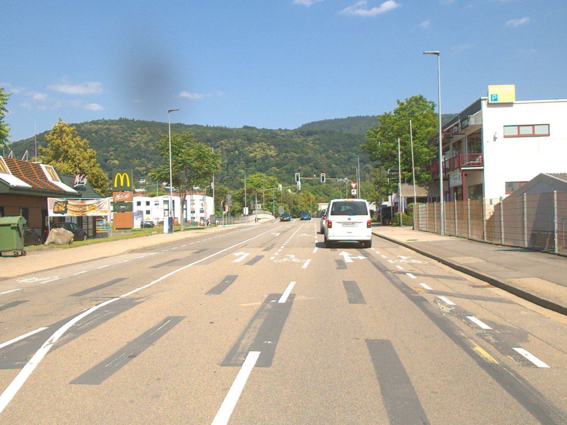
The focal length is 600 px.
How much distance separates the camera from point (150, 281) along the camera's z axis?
13.8 metres

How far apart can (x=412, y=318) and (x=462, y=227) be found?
69.2ft

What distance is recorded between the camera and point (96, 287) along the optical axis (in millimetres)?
12889

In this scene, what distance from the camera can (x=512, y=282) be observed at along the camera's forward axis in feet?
39.3

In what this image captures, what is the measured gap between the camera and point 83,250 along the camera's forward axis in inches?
1003

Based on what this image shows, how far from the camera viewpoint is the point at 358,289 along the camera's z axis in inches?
456

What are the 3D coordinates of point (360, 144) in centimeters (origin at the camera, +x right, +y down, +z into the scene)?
(708, -597, 5540)

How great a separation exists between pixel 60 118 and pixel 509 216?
201 ft

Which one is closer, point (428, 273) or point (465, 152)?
point (428, 273)

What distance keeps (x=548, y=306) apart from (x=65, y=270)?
43.5ft

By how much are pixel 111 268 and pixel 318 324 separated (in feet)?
35.4

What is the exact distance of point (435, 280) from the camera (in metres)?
13.0

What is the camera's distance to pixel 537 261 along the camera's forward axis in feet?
48.5

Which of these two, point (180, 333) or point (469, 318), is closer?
point (180, 333)

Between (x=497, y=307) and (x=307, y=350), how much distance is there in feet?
14.4

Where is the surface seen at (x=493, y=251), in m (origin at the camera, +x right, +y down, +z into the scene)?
(6.17, 1.11, 17.84)

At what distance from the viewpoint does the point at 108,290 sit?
478 inches

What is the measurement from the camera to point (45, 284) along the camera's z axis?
13956 millimetres

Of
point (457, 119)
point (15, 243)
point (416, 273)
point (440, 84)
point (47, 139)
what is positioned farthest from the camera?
point (47, 139)

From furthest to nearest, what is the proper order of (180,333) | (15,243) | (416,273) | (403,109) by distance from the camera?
(403,109) → (15,243) → (416,273) → (180,333)

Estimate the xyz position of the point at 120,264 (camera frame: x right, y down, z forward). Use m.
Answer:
(-5.17, 1.56, 18.83)

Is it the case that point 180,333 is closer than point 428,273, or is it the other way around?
point 180,333

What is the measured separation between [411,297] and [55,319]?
590cm
